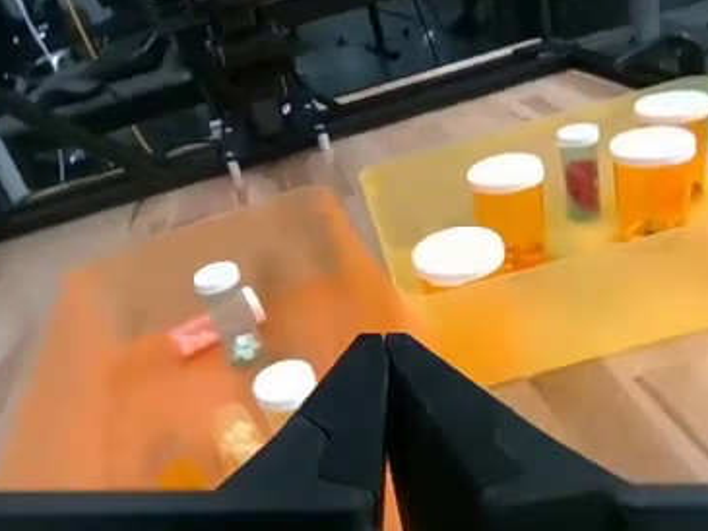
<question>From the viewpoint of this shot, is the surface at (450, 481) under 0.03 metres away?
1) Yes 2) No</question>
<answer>2</answer>
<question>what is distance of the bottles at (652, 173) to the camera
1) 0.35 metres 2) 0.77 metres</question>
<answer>1</answer>
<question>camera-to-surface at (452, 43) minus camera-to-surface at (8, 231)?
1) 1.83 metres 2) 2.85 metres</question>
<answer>2</answer>
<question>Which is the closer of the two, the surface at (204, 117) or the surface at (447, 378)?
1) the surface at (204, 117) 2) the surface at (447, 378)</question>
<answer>2</answer>
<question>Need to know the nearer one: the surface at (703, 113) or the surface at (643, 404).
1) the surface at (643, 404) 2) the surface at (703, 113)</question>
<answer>1</answer>
